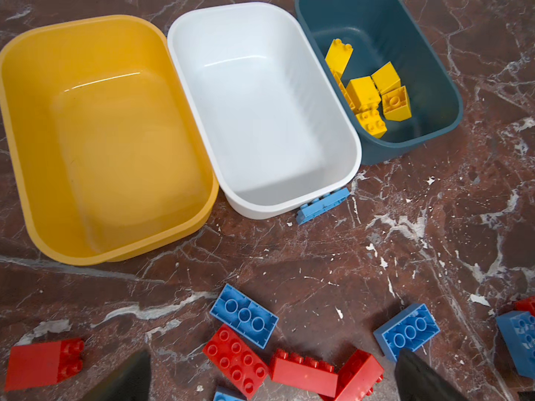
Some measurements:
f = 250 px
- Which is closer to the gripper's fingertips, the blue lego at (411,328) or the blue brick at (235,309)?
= blue brick
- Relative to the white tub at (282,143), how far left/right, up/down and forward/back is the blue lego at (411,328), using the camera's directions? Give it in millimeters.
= right: 142 / down: 209 / back: 56
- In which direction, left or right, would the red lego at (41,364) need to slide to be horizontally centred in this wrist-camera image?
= right
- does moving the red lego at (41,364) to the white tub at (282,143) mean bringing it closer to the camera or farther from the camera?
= farther
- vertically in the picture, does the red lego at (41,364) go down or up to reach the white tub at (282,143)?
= up
